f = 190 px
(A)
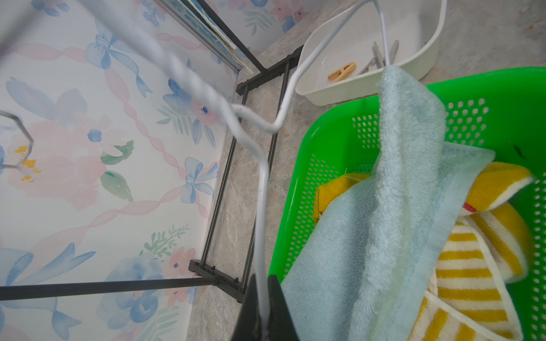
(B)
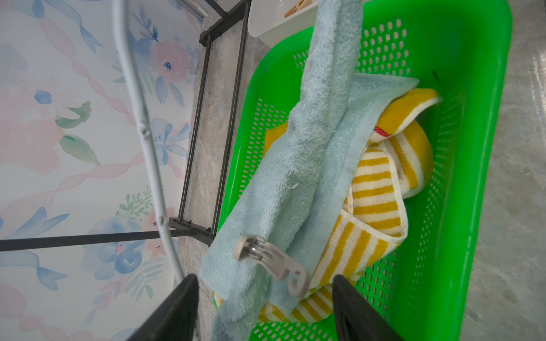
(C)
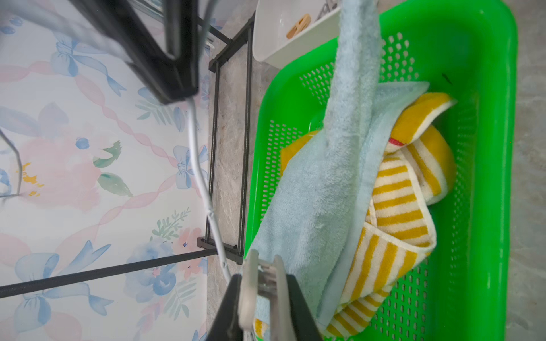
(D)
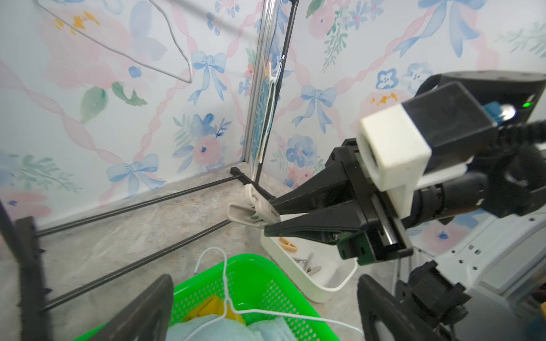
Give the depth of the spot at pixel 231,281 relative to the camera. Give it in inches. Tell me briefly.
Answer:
Somewhere near 14.1 in.
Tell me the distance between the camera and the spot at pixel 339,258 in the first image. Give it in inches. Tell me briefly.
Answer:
Roughly 8.6 in from the viewpoint.
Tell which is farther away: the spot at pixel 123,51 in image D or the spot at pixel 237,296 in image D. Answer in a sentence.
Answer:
It would be the spot at pixel 123,51 in image D.
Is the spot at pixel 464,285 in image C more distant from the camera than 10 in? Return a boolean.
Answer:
False
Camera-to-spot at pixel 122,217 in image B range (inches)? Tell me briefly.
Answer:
About 20.6 in from the camera.
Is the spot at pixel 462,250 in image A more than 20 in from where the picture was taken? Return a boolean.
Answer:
False
